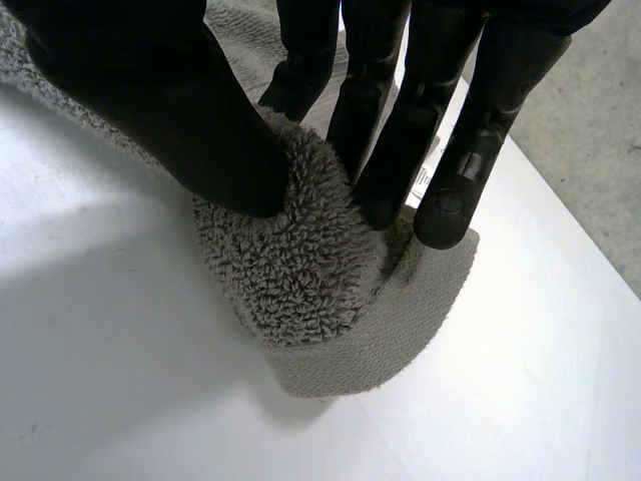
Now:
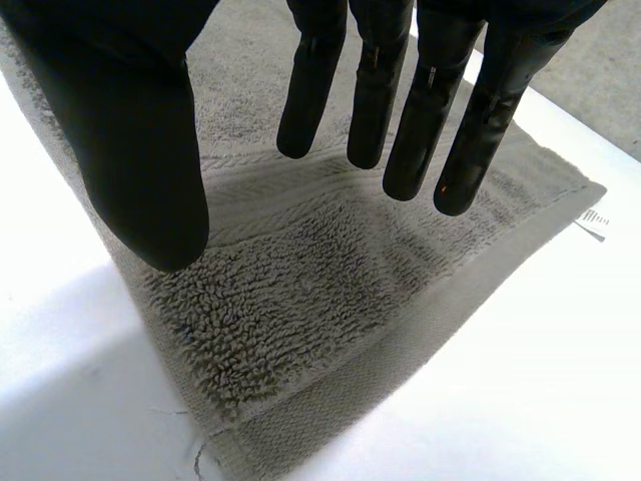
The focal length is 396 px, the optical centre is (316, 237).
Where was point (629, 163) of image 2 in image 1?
[550, 202]
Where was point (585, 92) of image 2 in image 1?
[529, 118]
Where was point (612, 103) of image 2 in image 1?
[551, 136]
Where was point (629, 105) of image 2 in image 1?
[565, 142]
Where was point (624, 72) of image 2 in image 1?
[568, 107]
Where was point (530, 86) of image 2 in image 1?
hidden
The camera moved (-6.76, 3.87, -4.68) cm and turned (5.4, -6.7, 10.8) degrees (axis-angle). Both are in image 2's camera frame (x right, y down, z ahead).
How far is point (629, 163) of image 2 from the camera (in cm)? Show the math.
In image 1: (550, 202)
Lens distortion: small
With the camera's turn undone = (550, 202) rotated by (-5.4, 6.7, -10.8) degrees = (606, 187)
Shift in y = 187 - 163 = 24 px
Pixels from centre = 187 - 237 = -50 px
Depth = (focal length · move down - pixels from centre · move ahead) / shift = (396 · 3.87 - (-50) · (-4.68)) / 24 = (1532.52 - 234) / 24 = 1298.52 / 24 = 54.1 cm
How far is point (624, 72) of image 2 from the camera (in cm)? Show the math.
In image 1: (568, 107)
Lens distortion: small
With the camera's turn undone = (568, 107) rotated by (-5.4, 6.7, -10.8) degrees = (600, 87)
Shift in x = 600 - 624 = -24 px
Pixels from centre = 600 - 316 = 284 px
Depth = (focal length · move right - pixels from centre · move ahead) / shift = (396 · (-6.76) - 284 · (-4.68)) / (-24) = (-2676.96 - (-1329.12)) / (-24) = -1347.84 / (-24) = 56.2 cm
